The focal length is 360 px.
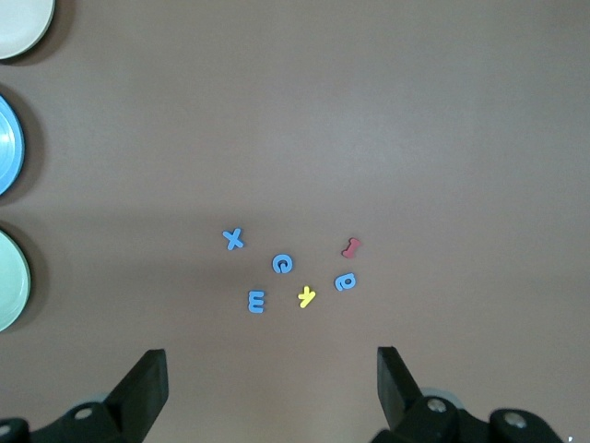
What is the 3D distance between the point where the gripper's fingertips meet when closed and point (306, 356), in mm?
471

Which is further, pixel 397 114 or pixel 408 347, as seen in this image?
pixel 408 347

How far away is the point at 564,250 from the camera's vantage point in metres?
0.576

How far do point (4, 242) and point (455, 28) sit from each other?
775mm

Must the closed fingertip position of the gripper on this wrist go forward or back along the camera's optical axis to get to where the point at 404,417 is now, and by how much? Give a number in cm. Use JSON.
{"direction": "back", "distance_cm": 6.2}

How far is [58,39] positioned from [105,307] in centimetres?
42.5

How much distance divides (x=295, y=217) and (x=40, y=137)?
0.420m

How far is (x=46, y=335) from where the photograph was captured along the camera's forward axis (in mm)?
601

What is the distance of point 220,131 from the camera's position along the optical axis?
552 millimetres

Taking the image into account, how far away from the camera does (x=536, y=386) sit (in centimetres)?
61.0

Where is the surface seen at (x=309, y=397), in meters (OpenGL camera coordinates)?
(0.021, -0.301, -0.615)

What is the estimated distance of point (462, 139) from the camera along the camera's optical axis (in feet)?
1.811

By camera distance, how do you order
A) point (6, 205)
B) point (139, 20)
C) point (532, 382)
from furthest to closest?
point (532, 382), point (6, 205), point (139, 20)

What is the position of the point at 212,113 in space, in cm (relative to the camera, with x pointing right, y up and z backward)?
(-13.0, 16.9, -54.8)

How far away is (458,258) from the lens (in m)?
0.579

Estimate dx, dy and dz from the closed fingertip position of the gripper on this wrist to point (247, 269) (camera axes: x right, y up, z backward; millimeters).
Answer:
(-70, -17, -419)

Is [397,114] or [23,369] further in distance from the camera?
[23,369]

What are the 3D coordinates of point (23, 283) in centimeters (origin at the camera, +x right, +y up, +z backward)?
(-44.2, -9.8, -57.1)

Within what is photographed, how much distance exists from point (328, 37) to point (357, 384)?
1.850 ft

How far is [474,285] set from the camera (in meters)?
0.585

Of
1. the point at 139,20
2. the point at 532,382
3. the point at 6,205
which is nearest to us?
the point at 139,20

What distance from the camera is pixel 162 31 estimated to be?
1.744 feet

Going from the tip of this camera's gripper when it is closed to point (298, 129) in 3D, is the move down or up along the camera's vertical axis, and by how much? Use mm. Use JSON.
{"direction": "up", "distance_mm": 204}

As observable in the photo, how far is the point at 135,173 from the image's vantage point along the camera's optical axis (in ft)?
1.843

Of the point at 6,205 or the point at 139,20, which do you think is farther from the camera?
the point at 6,205

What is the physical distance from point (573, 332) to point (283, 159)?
0.566m

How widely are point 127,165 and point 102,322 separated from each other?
10.54 inches
